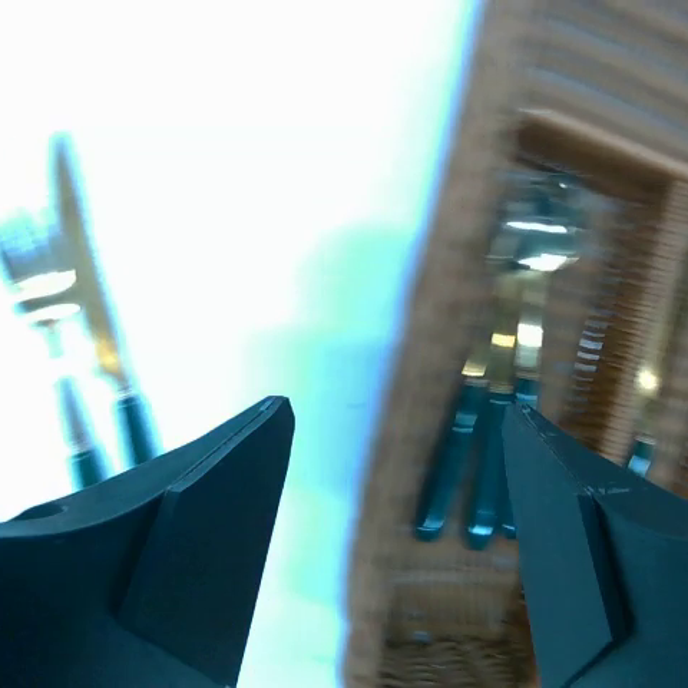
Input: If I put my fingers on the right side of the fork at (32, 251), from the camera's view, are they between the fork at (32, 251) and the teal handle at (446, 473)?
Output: Yes.
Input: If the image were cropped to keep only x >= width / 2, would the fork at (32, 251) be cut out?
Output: Yes.
